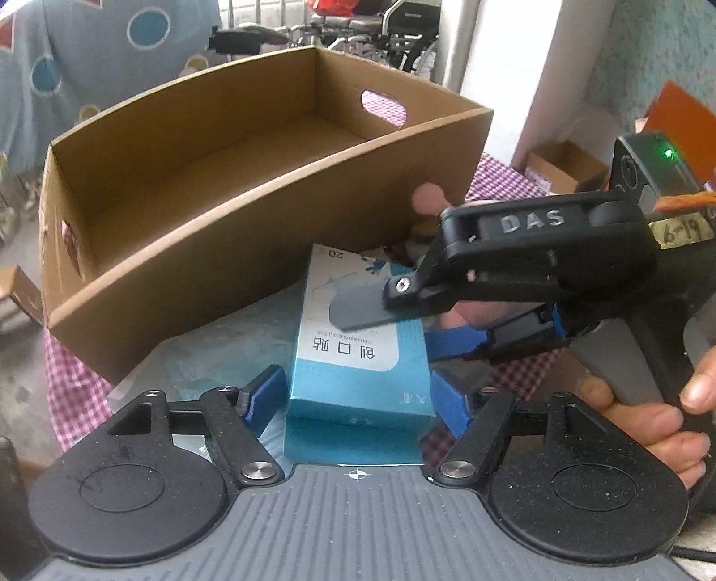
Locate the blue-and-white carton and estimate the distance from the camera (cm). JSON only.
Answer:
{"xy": [359, 336], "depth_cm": 16.3}

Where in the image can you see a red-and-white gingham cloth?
(75, 393)

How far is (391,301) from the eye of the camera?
0.143 metres

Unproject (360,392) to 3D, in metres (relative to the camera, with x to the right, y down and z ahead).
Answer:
(0.001, 0.042, 0.143)

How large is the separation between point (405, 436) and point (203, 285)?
5.14 inches

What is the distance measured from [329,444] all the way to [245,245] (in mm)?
111

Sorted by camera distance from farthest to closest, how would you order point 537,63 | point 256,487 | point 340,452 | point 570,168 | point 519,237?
1. point 570,168
2. point 537,63
3. point 340,452
4. point 519,237
5. point 256,487

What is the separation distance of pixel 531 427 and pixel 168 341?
180mm

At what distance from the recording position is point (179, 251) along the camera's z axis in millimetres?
144

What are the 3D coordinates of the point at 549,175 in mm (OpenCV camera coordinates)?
(641, -406, 948)

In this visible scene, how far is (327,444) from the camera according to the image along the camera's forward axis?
139 mm

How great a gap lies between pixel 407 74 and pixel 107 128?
1.120ft

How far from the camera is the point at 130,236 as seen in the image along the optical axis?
0.918ft

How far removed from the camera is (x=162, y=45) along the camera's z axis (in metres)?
1.020

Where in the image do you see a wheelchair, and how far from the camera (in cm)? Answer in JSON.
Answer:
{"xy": [394, 31], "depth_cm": 95.6}

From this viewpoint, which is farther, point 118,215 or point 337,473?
point 118,215

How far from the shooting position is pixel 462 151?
0.275 m

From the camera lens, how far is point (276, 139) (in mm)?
408

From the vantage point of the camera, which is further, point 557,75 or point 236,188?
point 557,75

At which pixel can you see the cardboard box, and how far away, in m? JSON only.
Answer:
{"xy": [188, 233], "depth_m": 0.143}

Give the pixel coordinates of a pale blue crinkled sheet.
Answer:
(215, 362)

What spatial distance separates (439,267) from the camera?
121mm
